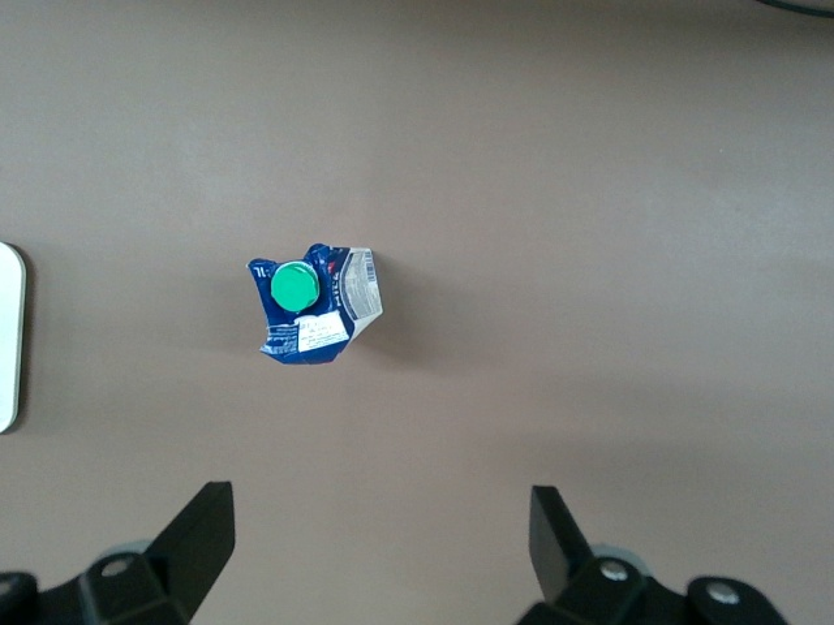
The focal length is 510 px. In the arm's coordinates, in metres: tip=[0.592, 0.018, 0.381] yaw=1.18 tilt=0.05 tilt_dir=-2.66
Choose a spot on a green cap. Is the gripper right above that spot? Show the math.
Green cap: pixel (296, 292)
Going straight down, the gripper lands at: (421, 340)
Error right in the picture ~ -0.078 m
Error up in the picture ~ 0.061 m
Picture right, in the arm's axes = (cos(yaw), sin(yaw)) = (cos(1.18), sin(1.18)) = (0.381, 0.925)
Picture up, in the arm's axes = (-sin(yaw), cos(yaw)) = (-0.925, 0.381)
Move = error right * picture right + error up * picture up = -0.078 * (0.381, 0.925) + 0.061 * (-0.925, 0.381) = (-0.086, -0.049) m
New position = tip + move = (0.592, 0.018) + (-0.086, -0.049) = (0.506, -0.031) m
Distance to move = sqrt((-0.086)**2 + (-0.049)**2) = 0.099 m
Lined up (within 0.02 m)? 0.099 >= 0.02, so no
